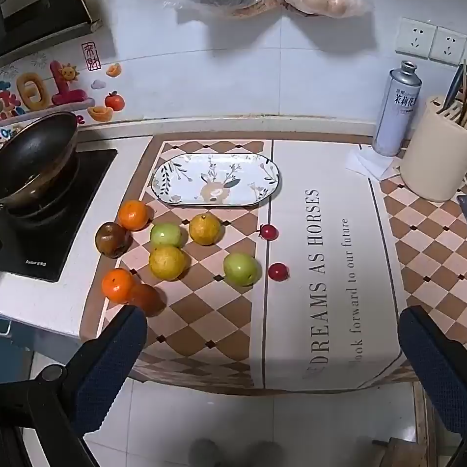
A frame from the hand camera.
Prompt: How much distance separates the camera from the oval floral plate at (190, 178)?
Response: 26.1 in.

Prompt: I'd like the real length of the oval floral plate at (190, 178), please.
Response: 11.2 in.

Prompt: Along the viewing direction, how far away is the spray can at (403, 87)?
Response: 22.5 in.

